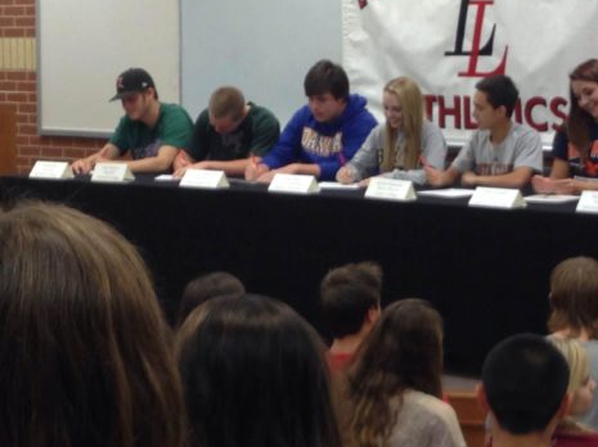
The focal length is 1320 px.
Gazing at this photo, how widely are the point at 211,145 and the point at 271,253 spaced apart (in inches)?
49.4

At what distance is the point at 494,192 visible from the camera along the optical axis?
504 centimetres

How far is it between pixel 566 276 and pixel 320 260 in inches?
72.8

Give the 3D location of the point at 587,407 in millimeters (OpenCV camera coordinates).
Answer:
(657, 421, 2970)

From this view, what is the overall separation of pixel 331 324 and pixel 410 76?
12.5ft

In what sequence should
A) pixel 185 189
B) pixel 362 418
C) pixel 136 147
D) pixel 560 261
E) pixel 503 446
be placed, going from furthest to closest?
pixel 136 147
pixel 185 189
pixel 560 261
pixel 362 418
pixel 503 446

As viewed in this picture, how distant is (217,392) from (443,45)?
5645 millimetres

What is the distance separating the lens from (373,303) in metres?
3.51

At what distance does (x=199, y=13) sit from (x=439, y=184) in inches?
106

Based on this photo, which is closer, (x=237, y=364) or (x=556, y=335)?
(x=237, y=364)

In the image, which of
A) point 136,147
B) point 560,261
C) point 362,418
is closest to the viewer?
point 362,418

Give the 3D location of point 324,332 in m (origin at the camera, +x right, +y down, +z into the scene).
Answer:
(0.11, 0.45, 5.47)

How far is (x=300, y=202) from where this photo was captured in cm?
542

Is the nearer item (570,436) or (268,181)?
(570,436)

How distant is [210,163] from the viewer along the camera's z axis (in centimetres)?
627

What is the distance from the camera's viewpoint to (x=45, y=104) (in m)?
8.45

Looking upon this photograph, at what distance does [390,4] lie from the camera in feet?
23.3

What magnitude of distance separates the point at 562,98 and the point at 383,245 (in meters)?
1.89

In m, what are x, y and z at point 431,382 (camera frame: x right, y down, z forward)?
(0.29, 0.35, 2.90)

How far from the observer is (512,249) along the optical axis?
4.92m

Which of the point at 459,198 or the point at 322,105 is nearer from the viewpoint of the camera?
the point at 459,198

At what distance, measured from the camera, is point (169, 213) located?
19.0 feet

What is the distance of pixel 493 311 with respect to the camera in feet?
16.4
